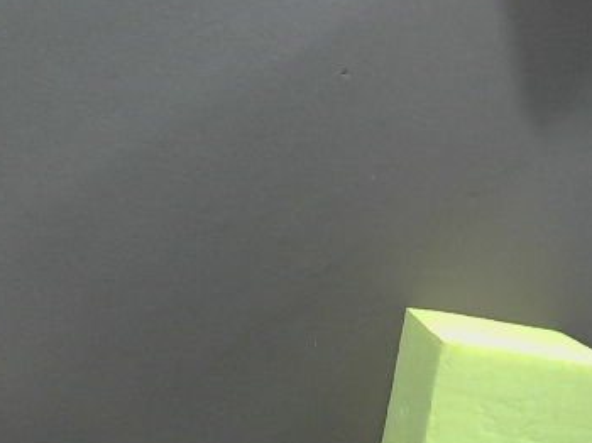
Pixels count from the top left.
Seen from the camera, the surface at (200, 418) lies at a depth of 28.1 cm.
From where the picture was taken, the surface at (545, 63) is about 27.8 cm away.
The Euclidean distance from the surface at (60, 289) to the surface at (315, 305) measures 8.6 cm.
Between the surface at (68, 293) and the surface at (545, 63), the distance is 18.6 cm.
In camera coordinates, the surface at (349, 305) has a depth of 28.1 cm.
